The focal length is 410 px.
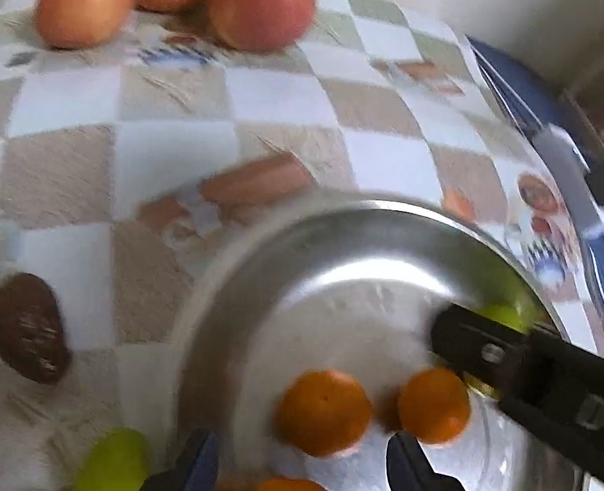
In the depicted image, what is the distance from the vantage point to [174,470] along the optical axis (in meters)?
0.084

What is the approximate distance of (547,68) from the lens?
1.632 feet

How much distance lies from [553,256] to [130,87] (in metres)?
0.314

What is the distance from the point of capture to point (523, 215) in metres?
0.274

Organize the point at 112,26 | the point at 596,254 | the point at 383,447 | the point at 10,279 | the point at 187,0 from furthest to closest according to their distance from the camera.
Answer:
1. the point at 596,254
2. the point at 187,0
3. the point at 112,26
4. the point at 383,447
5. the point at 10,279

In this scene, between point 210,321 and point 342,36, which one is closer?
point 210,321

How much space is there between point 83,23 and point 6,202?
12.9 centimetres

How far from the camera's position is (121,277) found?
6.48 inches

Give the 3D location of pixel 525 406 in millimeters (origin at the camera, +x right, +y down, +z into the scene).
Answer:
(41, 27, 61)

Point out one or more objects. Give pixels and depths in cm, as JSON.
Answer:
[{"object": "steel bowl", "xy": [226, 290], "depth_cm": 14.7}]

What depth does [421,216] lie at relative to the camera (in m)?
0.199

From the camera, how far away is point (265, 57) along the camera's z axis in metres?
0.270

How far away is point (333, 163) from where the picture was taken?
0.743 ft

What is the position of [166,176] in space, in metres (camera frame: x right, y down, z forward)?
(-0.066, -0.036, 0.192)

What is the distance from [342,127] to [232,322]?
0.146 meters

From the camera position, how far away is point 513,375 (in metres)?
0.066

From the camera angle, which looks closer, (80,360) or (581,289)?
(80,360)

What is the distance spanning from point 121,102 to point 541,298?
0.262 m
